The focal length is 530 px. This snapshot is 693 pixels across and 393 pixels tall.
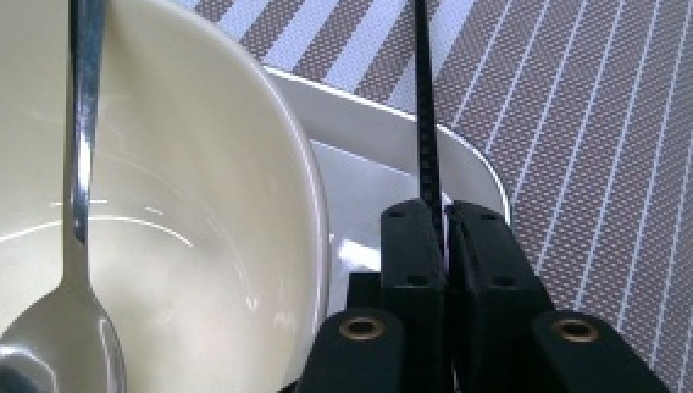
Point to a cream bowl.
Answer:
[196, 218]

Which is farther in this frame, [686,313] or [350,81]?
[350,81]

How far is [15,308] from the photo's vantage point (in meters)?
0.139

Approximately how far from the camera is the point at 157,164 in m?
0.132

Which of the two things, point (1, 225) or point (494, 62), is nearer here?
point (1, 225)

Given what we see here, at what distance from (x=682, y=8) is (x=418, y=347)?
19.1 centimetres

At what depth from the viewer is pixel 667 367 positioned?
0.137 m

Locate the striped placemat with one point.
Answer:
[633, 120]

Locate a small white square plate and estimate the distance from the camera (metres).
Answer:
[408, 137], 0.153 metres

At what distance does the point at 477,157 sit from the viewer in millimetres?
136

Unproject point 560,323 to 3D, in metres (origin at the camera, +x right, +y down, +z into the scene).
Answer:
(0.029, 0.017, 0.069)

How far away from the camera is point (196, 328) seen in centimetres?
13.4

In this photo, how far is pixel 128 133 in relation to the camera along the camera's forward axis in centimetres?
12.9

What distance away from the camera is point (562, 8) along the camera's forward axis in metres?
0.194

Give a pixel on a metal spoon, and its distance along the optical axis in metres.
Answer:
(25, 386), 0.119 metres

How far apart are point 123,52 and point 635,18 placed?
0.574ft

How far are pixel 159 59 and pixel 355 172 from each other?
0.219ft

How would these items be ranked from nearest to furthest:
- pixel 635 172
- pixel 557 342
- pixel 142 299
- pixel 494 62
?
pixel 557 342 → pixel 142 299 → pixel 635 172 → pixel 494 62

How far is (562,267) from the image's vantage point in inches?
5.66

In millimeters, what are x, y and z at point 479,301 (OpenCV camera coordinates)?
(19, 15, 74)

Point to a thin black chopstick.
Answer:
(423,72)
